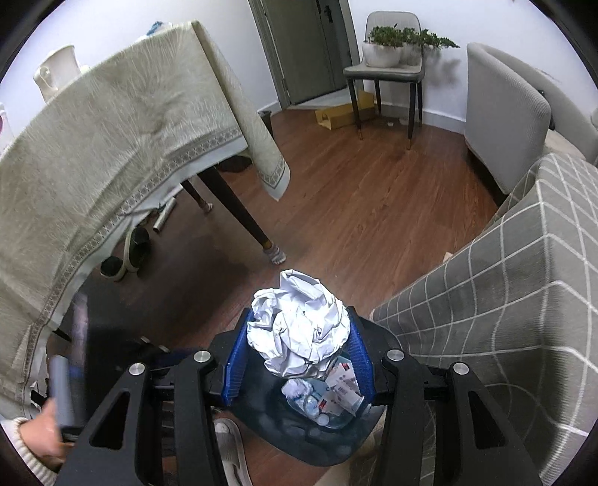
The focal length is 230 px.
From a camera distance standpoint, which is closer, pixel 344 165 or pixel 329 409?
pixel 329 409

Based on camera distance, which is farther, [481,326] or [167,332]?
[167,332]

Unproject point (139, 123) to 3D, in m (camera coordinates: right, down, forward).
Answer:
(-0.246, -0.200, 0.250)

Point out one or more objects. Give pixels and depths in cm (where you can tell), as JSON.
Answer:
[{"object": "plant", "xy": [389, 64], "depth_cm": 82.8}, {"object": "beige cloth", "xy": [112, 150]}, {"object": "large crumpled white paper ball", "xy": [299, 322], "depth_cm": 10.0}, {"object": "trash", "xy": [329, 396], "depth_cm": 45.3}, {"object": "grey checked sofa", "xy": [505, 299]}]

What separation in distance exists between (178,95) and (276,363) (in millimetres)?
393

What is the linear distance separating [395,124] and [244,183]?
1070mm

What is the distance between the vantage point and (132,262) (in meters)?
0.889

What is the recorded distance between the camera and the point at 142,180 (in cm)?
29.5

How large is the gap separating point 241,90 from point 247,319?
0.403 meters

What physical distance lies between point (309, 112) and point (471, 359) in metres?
2.022

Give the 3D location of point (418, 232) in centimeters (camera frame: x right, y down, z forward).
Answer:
(41.6, -6.8, 71.6)

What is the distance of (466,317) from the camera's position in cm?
14.8

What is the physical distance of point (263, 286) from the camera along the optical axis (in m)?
0.724

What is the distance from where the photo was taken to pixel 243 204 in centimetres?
102.6

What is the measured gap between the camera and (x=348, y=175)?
0.991 meters

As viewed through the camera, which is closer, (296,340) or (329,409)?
(296,340)

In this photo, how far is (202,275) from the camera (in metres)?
0.813

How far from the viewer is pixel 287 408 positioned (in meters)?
0.465
